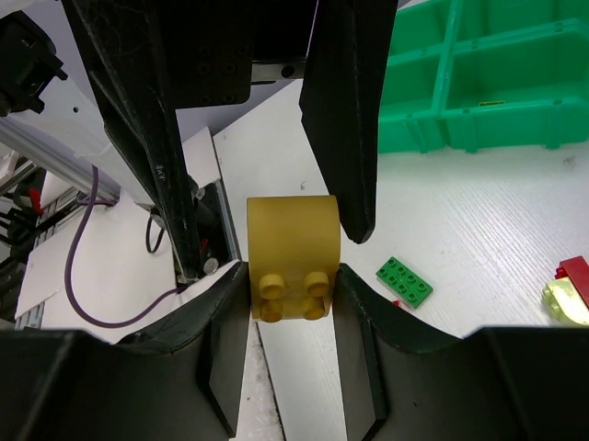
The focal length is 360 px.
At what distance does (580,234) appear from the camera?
1.232 ft

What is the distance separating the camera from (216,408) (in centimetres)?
8.4

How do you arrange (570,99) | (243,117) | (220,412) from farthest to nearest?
(243,117) → (570,99) → (220,412)

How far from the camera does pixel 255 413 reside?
1.458ft

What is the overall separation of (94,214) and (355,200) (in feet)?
3.007

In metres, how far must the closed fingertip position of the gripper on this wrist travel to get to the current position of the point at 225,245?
0.477

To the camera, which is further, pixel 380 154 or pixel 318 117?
pixel 380 154

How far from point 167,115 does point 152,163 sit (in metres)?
0.015

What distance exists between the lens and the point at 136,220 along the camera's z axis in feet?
2.578

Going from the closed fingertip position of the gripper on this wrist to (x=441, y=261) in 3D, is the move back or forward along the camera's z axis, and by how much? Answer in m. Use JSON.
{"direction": "forward", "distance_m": 0.282}

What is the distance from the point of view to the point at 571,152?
422 millimetres

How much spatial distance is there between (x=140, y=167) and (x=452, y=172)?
44.3 cm

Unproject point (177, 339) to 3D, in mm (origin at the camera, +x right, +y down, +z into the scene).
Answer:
(-23, 24, 71)

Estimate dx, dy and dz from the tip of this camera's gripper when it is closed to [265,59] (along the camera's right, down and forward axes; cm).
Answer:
(-1.1, -8.8, 0.4)

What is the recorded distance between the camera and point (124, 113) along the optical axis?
121 mm

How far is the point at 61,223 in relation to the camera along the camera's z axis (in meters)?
0.958

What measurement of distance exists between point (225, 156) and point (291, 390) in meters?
0.478

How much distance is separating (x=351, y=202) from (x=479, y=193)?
383 mm

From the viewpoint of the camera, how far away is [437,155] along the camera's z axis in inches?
19.97

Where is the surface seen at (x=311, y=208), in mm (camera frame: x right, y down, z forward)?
(7, -4, 125)

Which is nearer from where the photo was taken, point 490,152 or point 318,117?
point 318,117

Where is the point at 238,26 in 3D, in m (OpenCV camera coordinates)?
(-0.019, -0.070, 0.131)

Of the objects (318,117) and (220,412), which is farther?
(318,117)

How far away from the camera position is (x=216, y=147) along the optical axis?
2.568ft

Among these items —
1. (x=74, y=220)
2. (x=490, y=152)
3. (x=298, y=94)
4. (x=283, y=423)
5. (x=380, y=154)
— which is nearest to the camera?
(x=283, y=423)

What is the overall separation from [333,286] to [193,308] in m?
0.055

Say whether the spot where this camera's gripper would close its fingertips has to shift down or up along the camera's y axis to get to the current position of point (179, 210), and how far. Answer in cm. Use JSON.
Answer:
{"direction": "up", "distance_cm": 2.3}
